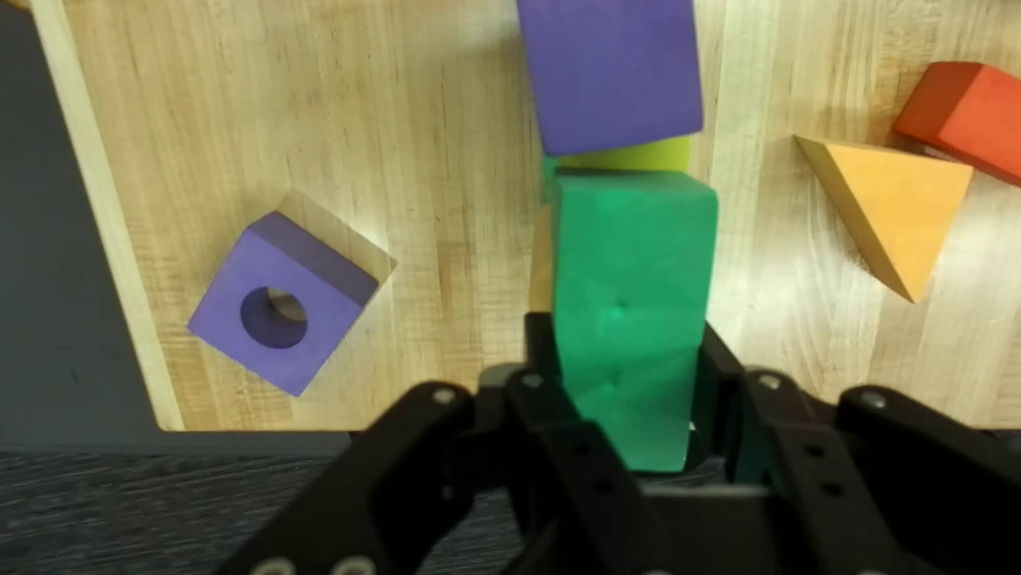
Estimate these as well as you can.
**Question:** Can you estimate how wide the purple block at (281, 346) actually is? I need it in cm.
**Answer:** 8 cm

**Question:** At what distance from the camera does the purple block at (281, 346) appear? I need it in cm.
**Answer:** 34 cm

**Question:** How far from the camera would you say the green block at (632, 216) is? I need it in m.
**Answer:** 0.14 m

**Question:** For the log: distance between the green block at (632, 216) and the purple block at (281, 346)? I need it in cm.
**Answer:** 26 cm

